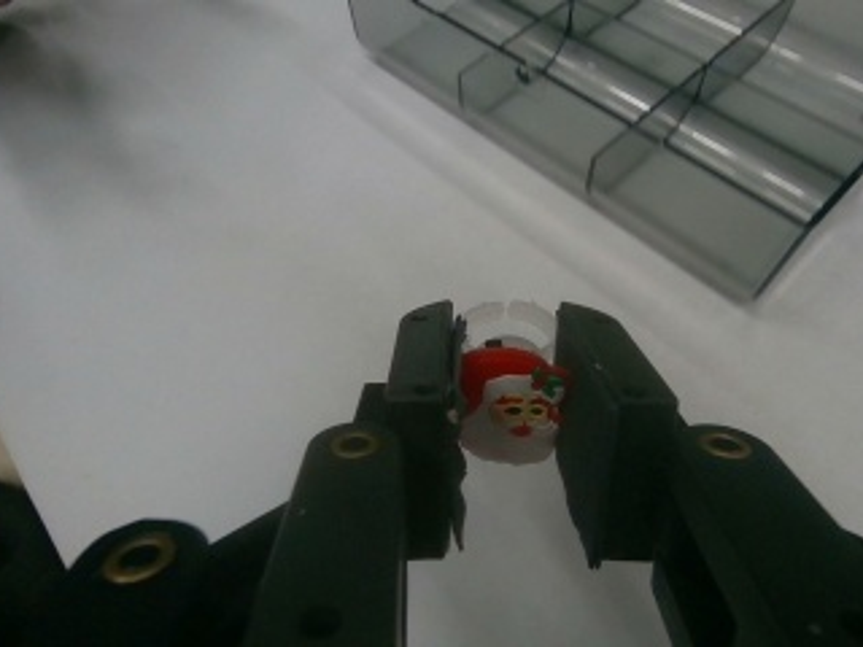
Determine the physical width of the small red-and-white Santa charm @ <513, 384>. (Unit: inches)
0.6 inches
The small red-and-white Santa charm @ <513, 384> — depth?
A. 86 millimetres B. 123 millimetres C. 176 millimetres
A
